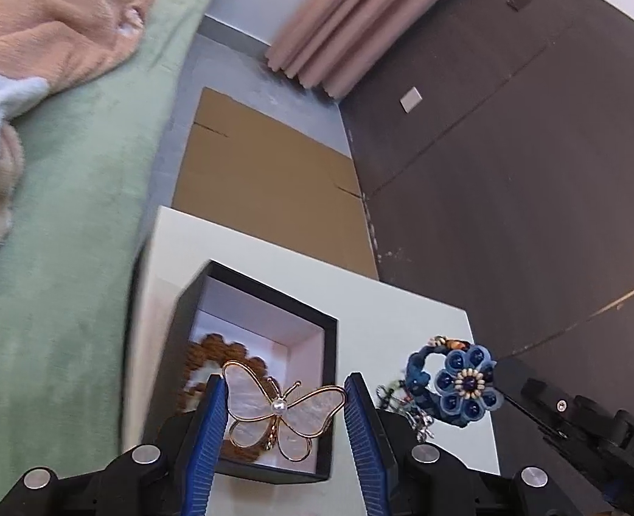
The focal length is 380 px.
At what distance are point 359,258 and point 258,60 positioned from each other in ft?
3.545

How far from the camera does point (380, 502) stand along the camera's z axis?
0.069 m

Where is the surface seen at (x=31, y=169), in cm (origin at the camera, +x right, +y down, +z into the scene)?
(-22.6, -7.7, 23.0)

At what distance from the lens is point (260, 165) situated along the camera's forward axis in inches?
45.97

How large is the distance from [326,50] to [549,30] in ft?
3.052

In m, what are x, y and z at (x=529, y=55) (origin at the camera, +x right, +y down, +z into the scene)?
(0.692, -0.662, 0.934)

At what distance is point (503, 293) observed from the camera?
33.65 inches

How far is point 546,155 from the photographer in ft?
2.764

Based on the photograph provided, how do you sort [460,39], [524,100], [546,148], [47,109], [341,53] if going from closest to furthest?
[47,109], [546,148], [524,100], [460,39], [341,53]

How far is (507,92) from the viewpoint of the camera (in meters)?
0.989

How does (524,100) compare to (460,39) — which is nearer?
(524,100)

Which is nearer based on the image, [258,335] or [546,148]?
[258,335]

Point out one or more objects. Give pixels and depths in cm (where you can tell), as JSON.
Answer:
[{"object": "dark wall panel", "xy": [557, 174], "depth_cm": 80.4}, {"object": "blue flower charm", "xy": [466, 384], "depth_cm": 16.6}, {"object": "brown bead bracelet", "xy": [201, 360]}, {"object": "gold-rimmed pearly butterfly brooch", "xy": [283, 415], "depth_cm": 12.1}, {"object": "black jewelry box", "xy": [330, 346], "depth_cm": 26.3}]

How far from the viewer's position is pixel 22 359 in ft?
0.551

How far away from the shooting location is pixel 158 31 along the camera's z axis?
44.6cm

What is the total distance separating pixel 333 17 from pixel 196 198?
997 mm

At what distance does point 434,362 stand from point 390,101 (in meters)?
1.320

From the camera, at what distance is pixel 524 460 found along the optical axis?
0.650 metres
